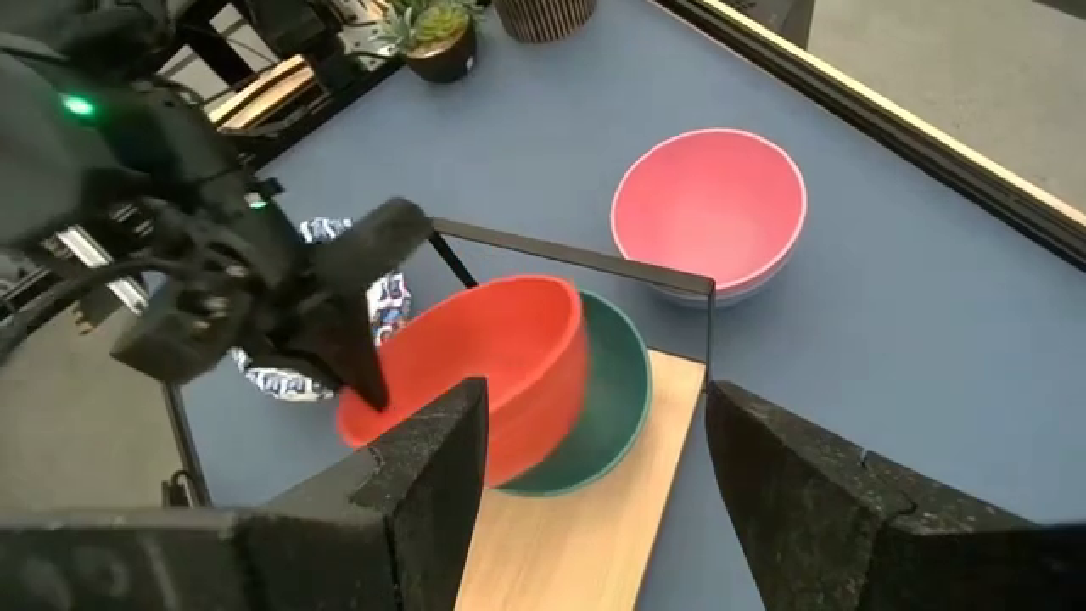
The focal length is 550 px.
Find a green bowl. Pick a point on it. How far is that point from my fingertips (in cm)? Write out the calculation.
Where the fingertips would meet: at (602, 402), depth ≈ 10.9 cm
Green bowl: at (615, 403), depth ≈ 37.4 cm
Forward = object depth − fingertip depth = 37.4 − 10.9 = 26.5 cm
Right of the fingertips ≈ 3.4 cm
Down from the fingertips ≈ 4.6 cm
Total distance = √(forward² + right² + down²) = √(26.5² + 3.4² + 4.6²) = 27.1 cm
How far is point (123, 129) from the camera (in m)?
0.220
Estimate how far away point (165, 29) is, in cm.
25.2
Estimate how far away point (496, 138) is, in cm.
63.5
